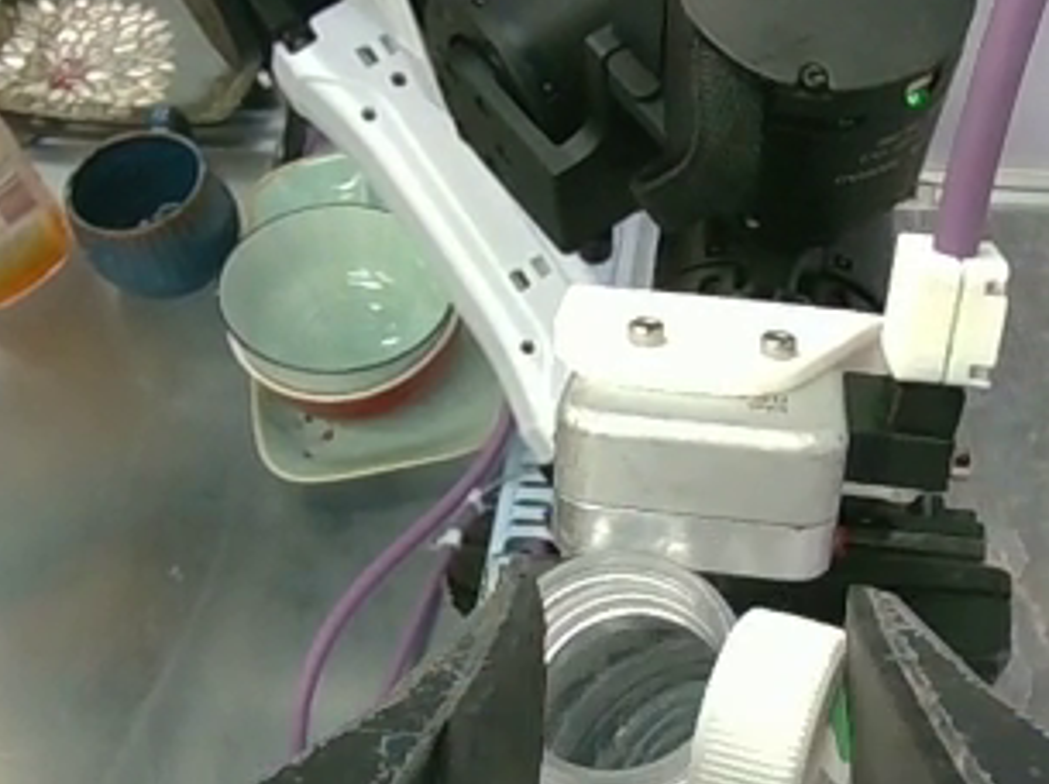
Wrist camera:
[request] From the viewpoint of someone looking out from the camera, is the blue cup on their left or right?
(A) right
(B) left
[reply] B
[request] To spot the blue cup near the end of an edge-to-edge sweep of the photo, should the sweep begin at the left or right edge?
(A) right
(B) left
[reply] A
